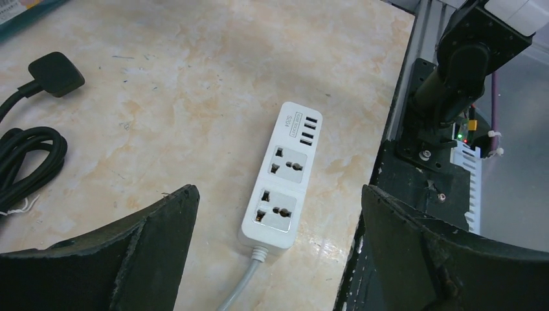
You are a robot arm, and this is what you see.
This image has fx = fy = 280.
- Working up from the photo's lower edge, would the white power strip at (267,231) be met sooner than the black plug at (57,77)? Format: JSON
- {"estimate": "yes"}
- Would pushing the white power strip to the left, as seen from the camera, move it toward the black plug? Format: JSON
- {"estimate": "yes"}
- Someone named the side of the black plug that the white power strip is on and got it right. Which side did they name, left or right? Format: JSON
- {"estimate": "right"}
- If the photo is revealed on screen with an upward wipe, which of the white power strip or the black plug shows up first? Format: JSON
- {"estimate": "the white power strip"}
